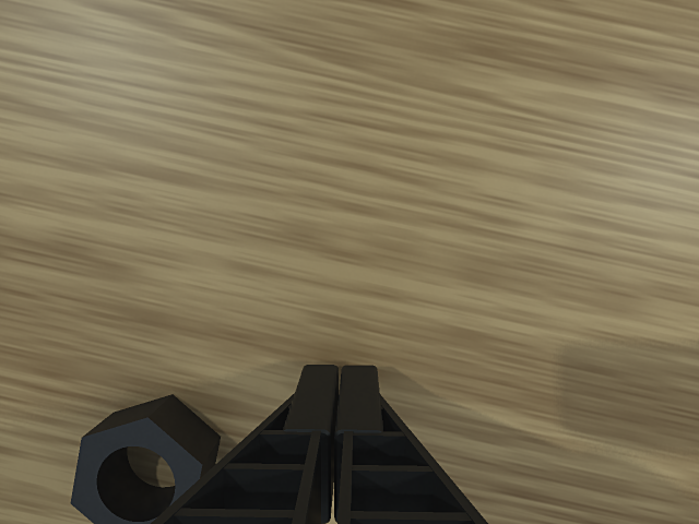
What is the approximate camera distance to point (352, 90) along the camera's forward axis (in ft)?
0.45

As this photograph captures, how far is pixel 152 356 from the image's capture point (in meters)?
0.15

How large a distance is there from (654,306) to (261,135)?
0.12 metres

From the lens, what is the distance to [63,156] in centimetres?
14.3

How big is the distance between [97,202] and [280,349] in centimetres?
6.5

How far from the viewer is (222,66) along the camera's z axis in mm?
139

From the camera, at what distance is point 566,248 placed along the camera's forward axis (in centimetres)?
14.0

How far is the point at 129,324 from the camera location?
14.7 cm

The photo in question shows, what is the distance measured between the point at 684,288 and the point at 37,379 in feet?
0.60

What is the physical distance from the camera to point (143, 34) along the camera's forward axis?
139 mm

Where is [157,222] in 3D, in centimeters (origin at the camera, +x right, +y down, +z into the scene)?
(-5.3, -1.1, 14.3)

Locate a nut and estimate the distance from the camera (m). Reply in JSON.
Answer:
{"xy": [114, 475], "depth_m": 0.142}

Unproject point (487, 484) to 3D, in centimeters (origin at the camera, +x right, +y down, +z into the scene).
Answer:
(4.0, 6.4, 14.8)

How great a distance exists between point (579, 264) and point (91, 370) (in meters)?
0.14

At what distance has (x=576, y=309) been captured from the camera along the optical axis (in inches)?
5.58
